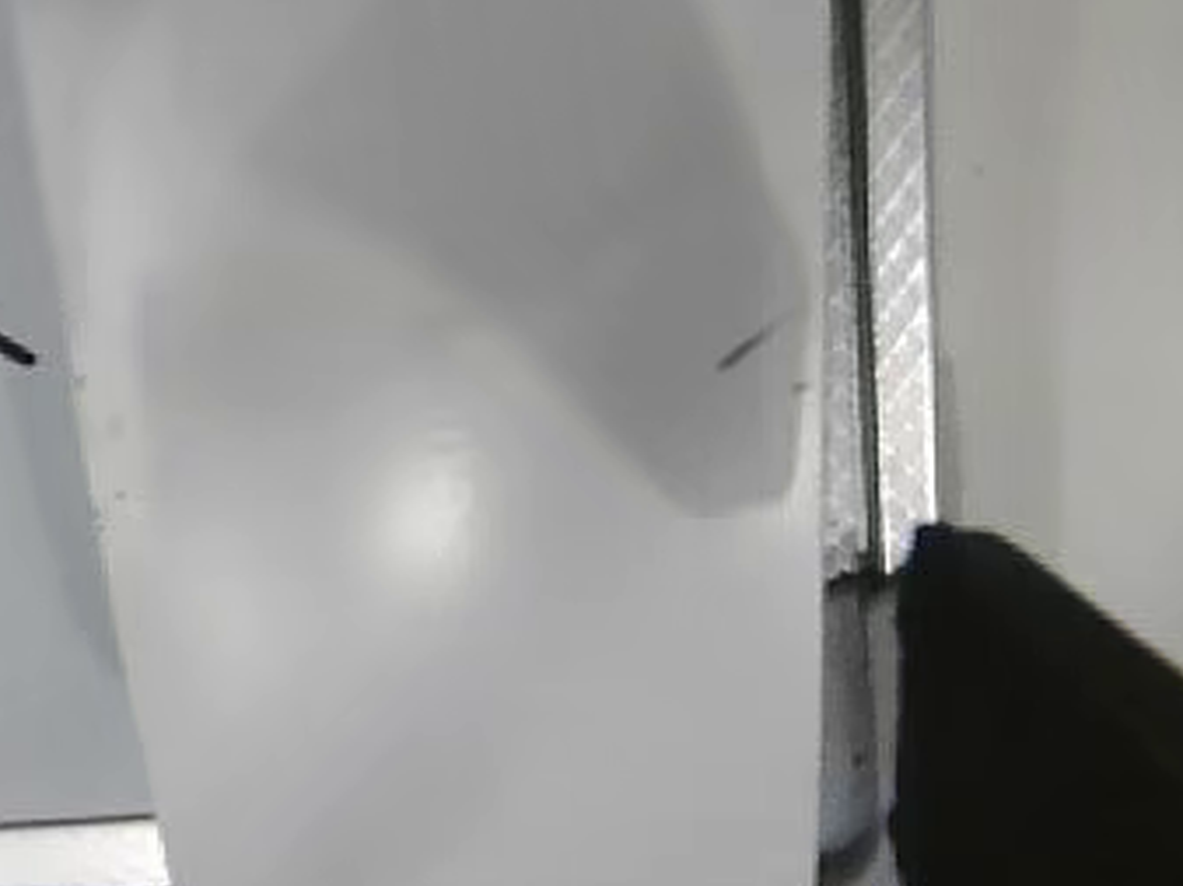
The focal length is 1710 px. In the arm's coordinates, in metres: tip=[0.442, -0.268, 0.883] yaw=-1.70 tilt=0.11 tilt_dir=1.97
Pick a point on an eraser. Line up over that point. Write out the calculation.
Eraser: at (425, 211)
Spot straight below the gripper: (432, 489)
Offset right in the image ≈ -0.001 m
Offset up in the image ≈ 0.024 m
Image right, in the arm's axes = (cos(yaw), sin(yaw)) = (cos(-1.70), sin(-1.70)) = (-0.129, -0.992)
Image up, in the arm's axes = (-sin(yaw), cos(yaw)) = (0.992, -0.129)
Move = offset right × image right + offset up × image up = -0.001 × (-0.129, -0.992) + 0.024 × (0.992, -0.129) = (0.024, -0.002) m
New position = tip + move = (0.442, -0.268) + (0.024, -0.002) = (0.466, -0.270) m
Distance to move = √(0.024² + (-0.002)²) = 0.024 m
Lined up already (within 0.02 m)? 0.024 ≥ 0.02, so no
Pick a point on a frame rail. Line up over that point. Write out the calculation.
Frame rail: at (887, 211)
Spot straight below the gripper: (432, 489)
Offset right in the image ≈ 0.041 m
Offset up in the image ≈ 0.011 m
Image right, in the arm's axes = (cos(yaw), sin(yaw)) = (cos(-1.70), sin(-1.70)) = (-0.129, -0.992)
Image up, in the arm's axes = (-sin(yaw), cos(yaw)) = (0.992, -0.129)
Move = offset right × image right + offset up × image up = 0.041 × (-0.129, -0.992) + 0.011 × (0.992, -0.129) = (0.006, -0.042) m
New position = tip + move = (0.442, -0.268) + (0.006, -0.042) = (0.448, -0.310) m
Distance to move = √(0.006² + (-0.042)²) = 0.042 m
Lined up already (within 0.02 m)? 0.042 ≥ 0.02, so no
